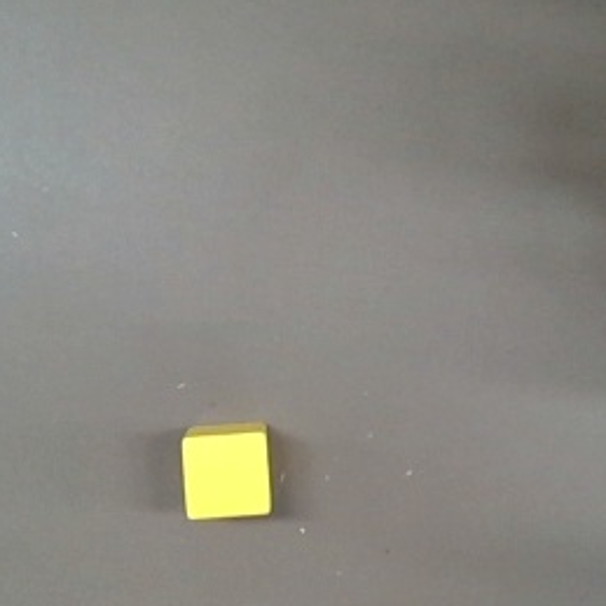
Width-wise, the block at <225, 471> comes in at 5 cm.
The depth of the block at <225, 471> is 53 cm.
